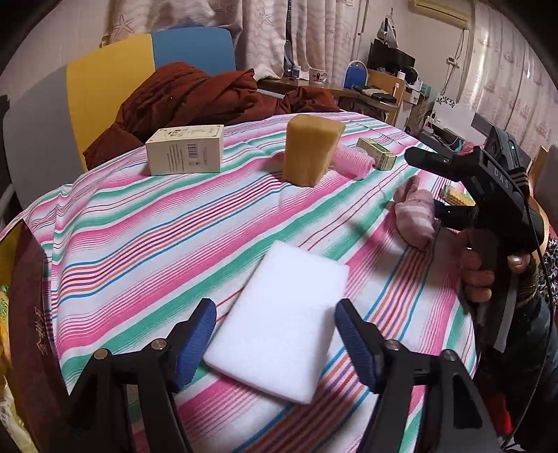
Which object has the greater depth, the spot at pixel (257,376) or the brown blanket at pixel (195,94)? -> The brown blanket at pixel (195,94)
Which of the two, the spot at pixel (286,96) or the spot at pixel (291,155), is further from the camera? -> The spot at pixel (286,96)
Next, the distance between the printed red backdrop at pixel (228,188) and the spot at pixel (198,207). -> No printed red backdrop visible
